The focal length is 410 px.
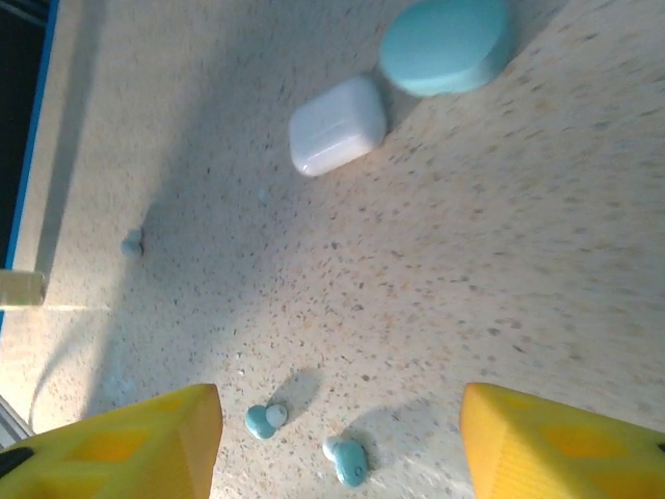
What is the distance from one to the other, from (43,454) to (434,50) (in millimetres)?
193

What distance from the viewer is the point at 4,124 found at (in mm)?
569

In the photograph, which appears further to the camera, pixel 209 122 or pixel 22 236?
pixel 22 236

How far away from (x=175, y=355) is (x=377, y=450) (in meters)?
0.180

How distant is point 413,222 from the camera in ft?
0.678

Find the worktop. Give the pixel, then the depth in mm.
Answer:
(468, 260), 188 mm

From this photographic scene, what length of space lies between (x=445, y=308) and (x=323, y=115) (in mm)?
120

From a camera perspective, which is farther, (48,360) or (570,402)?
(48,360)

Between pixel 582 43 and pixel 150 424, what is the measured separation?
20.7 cm

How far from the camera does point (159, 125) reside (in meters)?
0.360

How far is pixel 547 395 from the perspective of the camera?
163 millimetres

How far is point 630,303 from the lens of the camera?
151 mm

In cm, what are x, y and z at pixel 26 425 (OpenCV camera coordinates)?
(-35.0, 19.6, 45.9)

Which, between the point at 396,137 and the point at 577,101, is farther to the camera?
the point at 396,137

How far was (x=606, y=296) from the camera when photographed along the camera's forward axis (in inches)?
6.12

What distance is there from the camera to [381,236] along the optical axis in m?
0.216

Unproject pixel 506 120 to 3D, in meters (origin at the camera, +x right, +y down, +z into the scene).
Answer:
(0.079, -0.061, 0.185)

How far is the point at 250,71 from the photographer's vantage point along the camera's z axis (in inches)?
11.60
